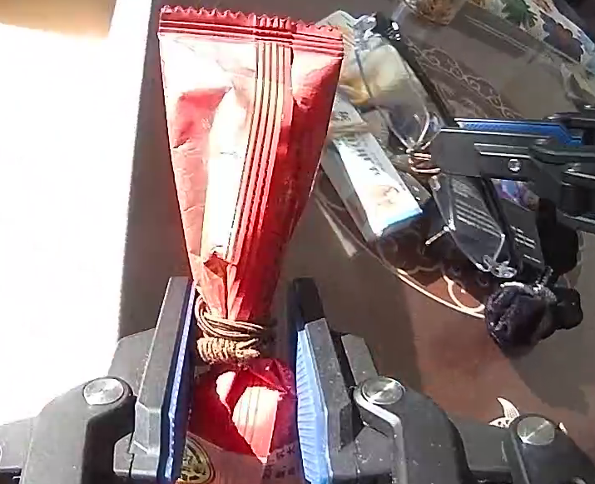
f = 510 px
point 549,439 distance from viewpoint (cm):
7.3
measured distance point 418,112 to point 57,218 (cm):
26.3
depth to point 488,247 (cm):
34.3
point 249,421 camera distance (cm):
10.1
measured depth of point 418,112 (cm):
36.9
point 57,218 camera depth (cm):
25.0
